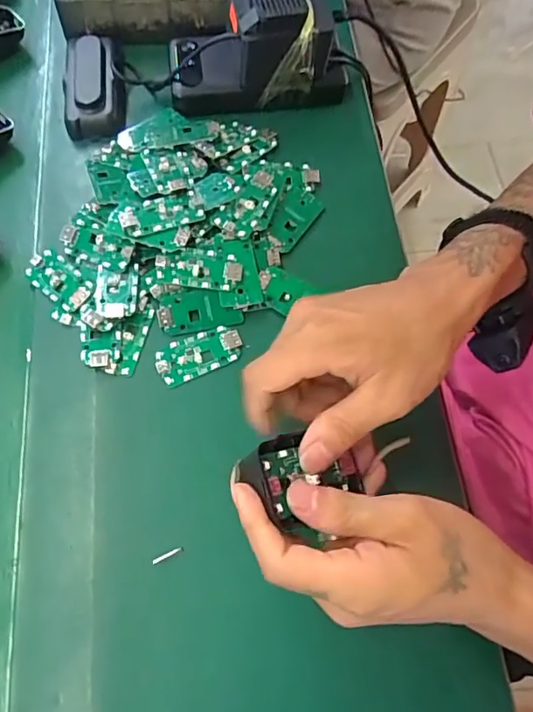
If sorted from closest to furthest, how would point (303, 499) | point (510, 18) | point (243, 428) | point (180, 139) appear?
point (303, 499) < point (243, 428) < point (180, 139) < point (510, 18)

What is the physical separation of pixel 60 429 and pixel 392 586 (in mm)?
231

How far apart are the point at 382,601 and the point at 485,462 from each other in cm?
23.9

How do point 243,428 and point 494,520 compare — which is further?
point 494,520

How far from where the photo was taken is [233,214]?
398 mm

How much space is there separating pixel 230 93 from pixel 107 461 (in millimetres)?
330

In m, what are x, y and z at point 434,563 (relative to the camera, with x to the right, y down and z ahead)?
(0.074, 0.095, 0.246)

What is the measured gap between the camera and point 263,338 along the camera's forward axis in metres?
0.385

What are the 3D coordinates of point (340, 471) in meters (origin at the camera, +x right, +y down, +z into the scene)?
(0.037, 0.064, 0.291)

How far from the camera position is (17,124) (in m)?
0.445

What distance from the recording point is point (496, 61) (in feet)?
5.032

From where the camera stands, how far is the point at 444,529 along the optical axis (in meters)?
0.254

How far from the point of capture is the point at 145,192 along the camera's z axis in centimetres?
39.0

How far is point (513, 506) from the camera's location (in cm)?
42.8

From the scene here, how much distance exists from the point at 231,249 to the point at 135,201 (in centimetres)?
8.4

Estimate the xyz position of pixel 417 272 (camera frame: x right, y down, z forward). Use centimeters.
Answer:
(8.6, -5.0, 32.2)

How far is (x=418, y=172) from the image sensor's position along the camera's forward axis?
1.207 metres

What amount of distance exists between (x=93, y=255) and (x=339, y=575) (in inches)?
11.33

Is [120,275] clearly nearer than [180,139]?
Yes

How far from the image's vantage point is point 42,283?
0.382 meters

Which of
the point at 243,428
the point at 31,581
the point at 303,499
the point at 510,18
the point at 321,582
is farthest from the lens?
the point at 510,18

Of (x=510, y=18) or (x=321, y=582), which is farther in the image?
(x=510, y=18)

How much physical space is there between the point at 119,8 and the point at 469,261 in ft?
1.279
